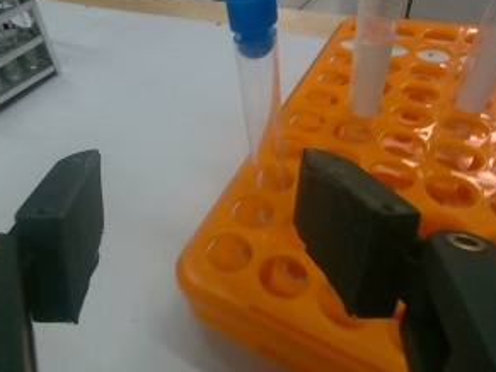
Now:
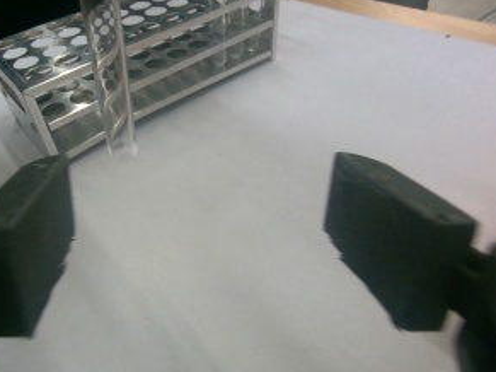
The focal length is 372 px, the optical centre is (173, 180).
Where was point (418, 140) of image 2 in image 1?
[178, 132]
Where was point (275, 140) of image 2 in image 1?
[47, 159]
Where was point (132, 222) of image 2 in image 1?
out of view
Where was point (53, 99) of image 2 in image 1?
out of view
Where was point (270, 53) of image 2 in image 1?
[53, 67]
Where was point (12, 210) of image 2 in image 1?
on the gripper
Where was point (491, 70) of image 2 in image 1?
hidden
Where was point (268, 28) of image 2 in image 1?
[40, 43]
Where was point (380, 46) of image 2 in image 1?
[162, 43]
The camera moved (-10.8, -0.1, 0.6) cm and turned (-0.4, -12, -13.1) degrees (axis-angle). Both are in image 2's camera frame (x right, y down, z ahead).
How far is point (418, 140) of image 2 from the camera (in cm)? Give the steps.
Same point in image 1: (178, 132)
Lens distortion: small
Without the rotation = (178, 132) rotated by (0.4, 12, 13.1) degrees = (268, 140)
Disparity in x = 268 - 418 = -150 px
Pixels from centre = 268 - 173 = 95 px
Depth = (focal length * move right - pixels from centre * move ahead) / disparity = (372 * (-10.8) - 95 * 0.6) / (-150) = (-4017.6 - 57) / (-150) = -4074.6 / (-150) = 27.2 cm
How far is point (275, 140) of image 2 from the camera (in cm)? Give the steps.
Same point in image 1: (47, 159)
Lens distortion: small
Without the rotation = (47, 159) rotated by (0.4, 12, 13.1) degrees = (136, 139)
Disparity in x = 136 - 275 = -139 px
Pixels from centre = 136 - 173 = -37 px
Depth = (focal length * move right - pixels from centre * move ahead) / disparity = (372 * (-10.8) - (-37) * 0.6) / (-139) = (-4017.6 - (-22.2)) / (-139) = -3995.4 / (-139) = 28.7 cm
